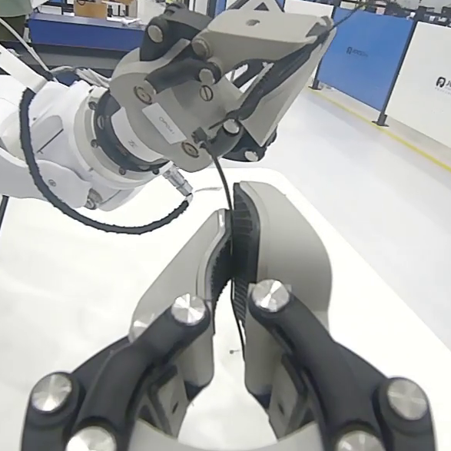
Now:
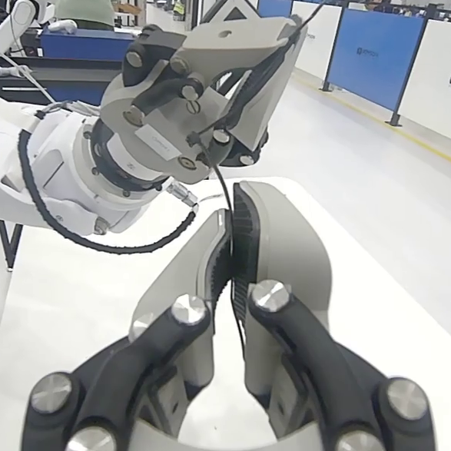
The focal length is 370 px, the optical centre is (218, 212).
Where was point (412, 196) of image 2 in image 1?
[396, 195]
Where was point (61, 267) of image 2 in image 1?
[44, 248]
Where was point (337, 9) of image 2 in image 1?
[329, 8]
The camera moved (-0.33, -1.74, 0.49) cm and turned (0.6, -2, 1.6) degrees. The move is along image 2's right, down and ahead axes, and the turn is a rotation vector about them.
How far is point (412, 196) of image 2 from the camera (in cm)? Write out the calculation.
Same point in image 1: (396, 195)
Lens distortion: small
With the camera's turn undone = (396, 195) rotated by (-0.6, 2, -1.6) degrees = (412, 193)
Disparity in y = 193 - 196 = -3 px, too small to triangulate
Estimated depth: about 271.3 cm
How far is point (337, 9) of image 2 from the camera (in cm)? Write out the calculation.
Same point in image 1: (329, 8)
Lens distortion: small
With the camera's turn undone = (329, 8) rotated by (-0.6, 2, -1.6) degrees = (337, 8)
Disparity in y = 8 - 9 = -1 px, too small to triangulate
Estimated depth: about 482.7 cm
